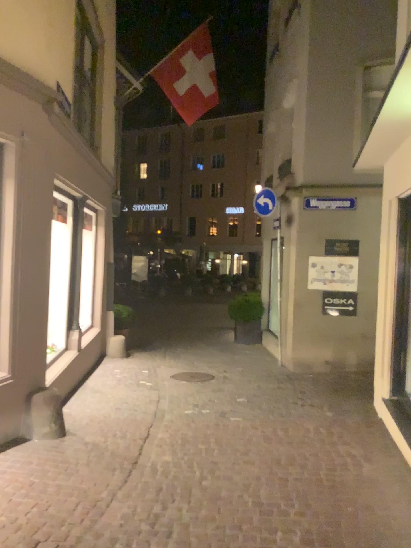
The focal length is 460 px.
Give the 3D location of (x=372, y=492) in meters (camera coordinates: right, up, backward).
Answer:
(1.24, -1.65, -3.36)

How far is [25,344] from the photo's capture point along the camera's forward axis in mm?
4246

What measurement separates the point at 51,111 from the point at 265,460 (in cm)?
392

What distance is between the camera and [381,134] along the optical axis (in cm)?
420

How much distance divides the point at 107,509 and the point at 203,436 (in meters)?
1.56

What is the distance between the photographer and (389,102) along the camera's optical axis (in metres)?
3.35

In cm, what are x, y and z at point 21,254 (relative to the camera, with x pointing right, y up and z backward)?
(-167, 12, -415)

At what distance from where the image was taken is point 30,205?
13.9ft

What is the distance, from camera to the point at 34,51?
422cm

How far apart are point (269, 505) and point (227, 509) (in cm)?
31

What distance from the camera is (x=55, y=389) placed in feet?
15.6

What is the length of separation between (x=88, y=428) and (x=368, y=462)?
2659 millimetres

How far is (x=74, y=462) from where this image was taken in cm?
375

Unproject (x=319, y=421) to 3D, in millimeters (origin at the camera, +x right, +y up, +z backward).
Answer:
(1245, -1674, -4961)

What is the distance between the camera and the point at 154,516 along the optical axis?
299cm

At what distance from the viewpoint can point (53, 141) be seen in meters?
4.76
